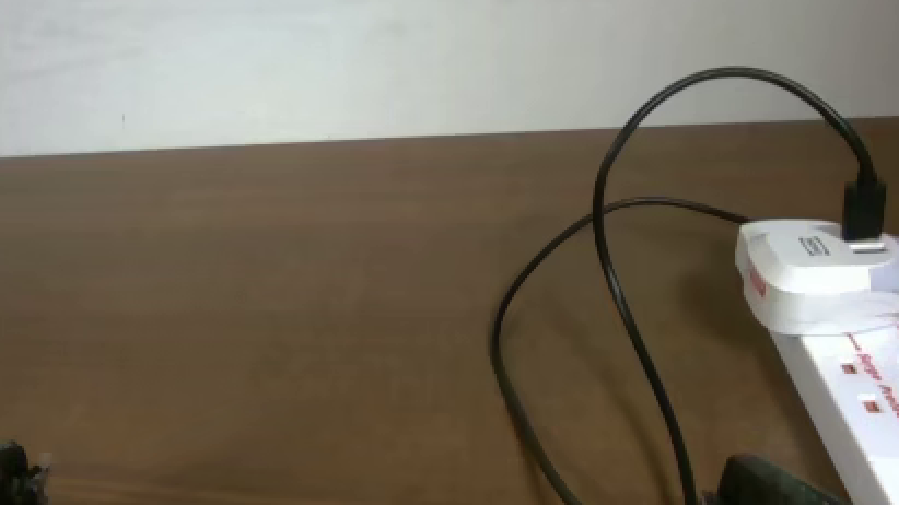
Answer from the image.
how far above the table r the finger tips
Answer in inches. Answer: I'd estimate 6.8 in.
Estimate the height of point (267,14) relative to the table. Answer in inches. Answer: It's 4.7 in up.
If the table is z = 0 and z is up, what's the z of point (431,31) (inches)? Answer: Its height is 3.7 in.
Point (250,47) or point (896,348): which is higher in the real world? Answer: Point (250,47) is higher.
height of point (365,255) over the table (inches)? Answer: Its height is 0.0 in.
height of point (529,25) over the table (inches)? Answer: Its height is 3.7 in.
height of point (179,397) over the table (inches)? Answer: It's 0.0 in up.
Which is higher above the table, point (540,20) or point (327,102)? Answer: Point (540,20) is higher.
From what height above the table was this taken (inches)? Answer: It's 9.8 in up.
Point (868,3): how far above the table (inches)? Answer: Its height is 3.6 in.
